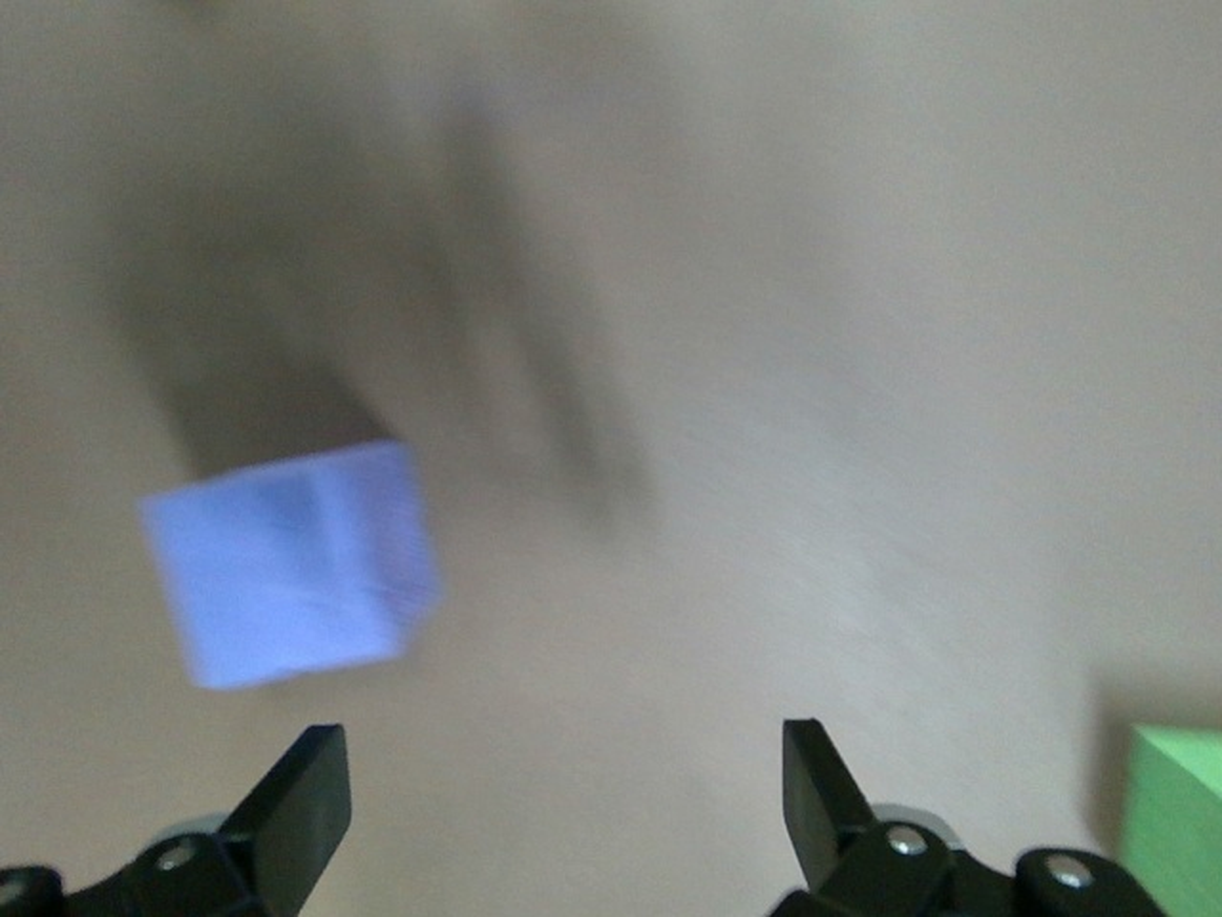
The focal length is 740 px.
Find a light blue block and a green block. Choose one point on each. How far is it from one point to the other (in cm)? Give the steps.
Light blue block: at (294, 562), depth: about 21.1 cm
Green block: at (1173, 807), depth: about 25.7 cm
Difference across the image: about 30.2 cm
Depth difference = 25.7 - 21.1 = 4.6 cm
Straight-line distance = sqrt(difference across the image^2 + depth difference^2) = sqrt(30.2^2 + 4.6^2) = 30.5 cm
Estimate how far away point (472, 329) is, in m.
0.258
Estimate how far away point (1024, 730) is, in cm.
27.9
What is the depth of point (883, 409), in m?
0.262
